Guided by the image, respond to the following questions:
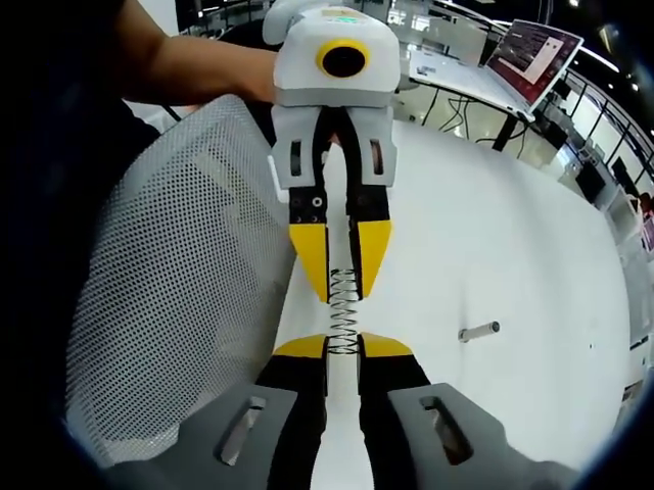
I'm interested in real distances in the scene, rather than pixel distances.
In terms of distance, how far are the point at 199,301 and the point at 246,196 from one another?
112 millimetres

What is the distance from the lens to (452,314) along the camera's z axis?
0.210 meters

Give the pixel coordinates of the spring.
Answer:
(344, 306)

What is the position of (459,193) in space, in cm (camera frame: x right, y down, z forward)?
(20.3, -8.1, 30.8)

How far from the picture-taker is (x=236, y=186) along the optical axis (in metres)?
0.187

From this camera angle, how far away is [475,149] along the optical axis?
392 millimetres

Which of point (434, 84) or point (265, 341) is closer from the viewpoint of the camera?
point (265, 341)

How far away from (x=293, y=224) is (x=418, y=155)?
1.067 ft

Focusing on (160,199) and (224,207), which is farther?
(224,207)

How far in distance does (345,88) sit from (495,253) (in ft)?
0.950

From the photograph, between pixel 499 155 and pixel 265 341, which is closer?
pixel 265 341

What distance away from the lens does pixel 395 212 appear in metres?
0.280

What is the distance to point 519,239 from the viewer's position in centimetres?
26.8

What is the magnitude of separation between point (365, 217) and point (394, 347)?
73 millimetres

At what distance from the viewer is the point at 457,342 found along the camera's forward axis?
0.193 m

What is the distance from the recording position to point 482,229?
273 mm

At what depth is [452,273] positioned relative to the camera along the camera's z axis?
0.777ft

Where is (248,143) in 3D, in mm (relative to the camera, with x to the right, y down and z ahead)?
(-84, -97, 184)
